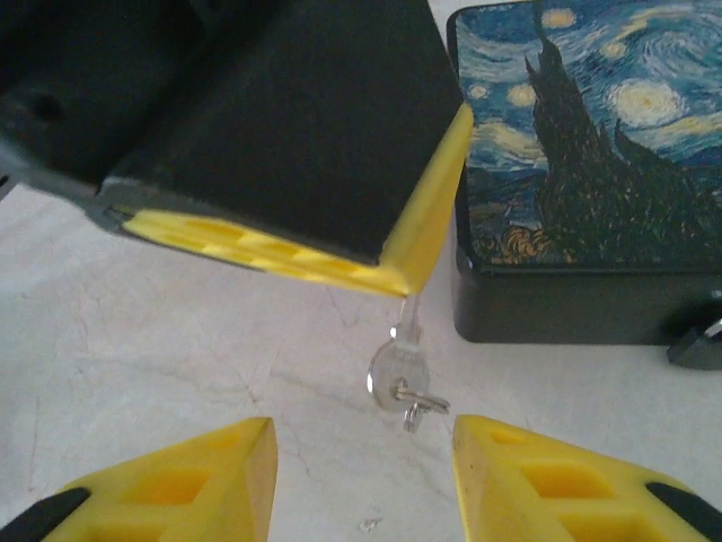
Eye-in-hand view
To line up with the gripper, should the padlock at pixel (702, 337) travel right or left across the picture?
A) right B) left
B
Compared with the gripper, is the box at pixel (587, 147) farther left?
A) No B) Yes
A
The box at pixel (587, 147) won't move. To reach it, does the padlock at pixel (702, 337) go up or down in the image?
A) down B) up
B
